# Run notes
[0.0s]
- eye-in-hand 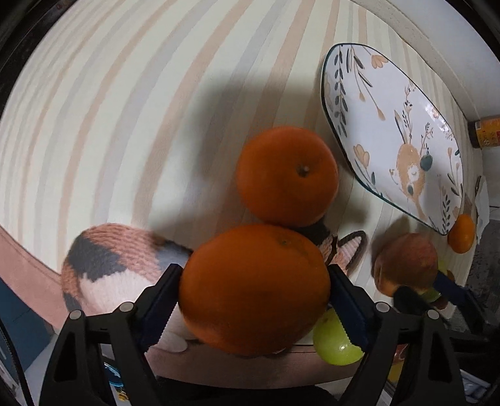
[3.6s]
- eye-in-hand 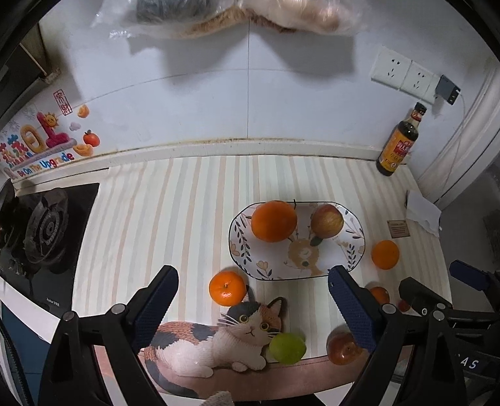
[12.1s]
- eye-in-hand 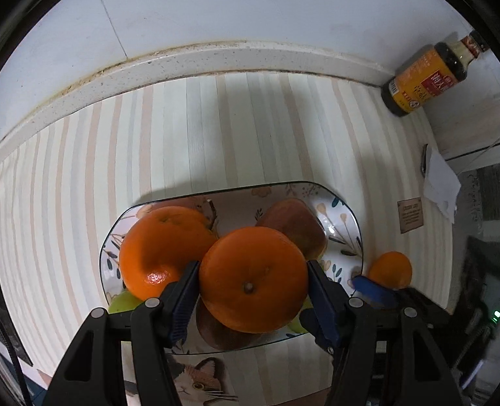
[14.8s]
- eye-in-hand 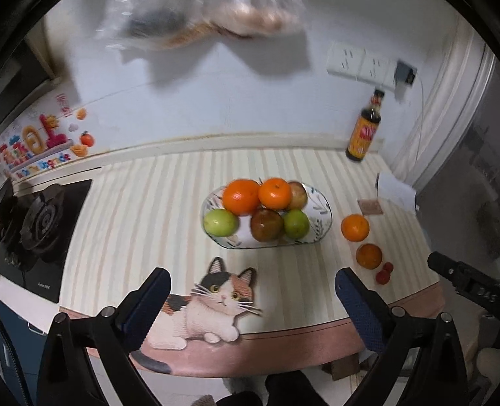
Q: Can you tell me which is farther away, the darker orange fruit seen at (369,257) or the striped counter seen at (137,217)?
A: the striped counter
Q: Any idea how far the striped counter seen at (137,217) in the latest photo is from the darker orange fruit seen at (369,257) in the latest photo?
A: approximately 20.7 inches
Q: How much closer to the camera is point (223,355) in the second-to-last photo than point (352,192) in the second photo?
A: 10.8 inches
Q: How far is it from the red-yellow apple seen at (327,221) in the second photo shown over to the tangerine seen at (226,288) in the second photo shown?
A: approximately 8.3 inches
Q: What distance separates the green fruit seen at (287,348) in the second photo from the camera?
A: approximately 9.7 inches
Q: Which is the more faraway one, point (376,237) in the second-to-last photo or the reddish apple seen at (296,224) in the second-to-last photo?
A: point (376,237) in the second-to-last photo
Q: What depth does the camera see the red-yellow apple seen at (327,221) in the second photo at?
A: approximately 13.5 inches
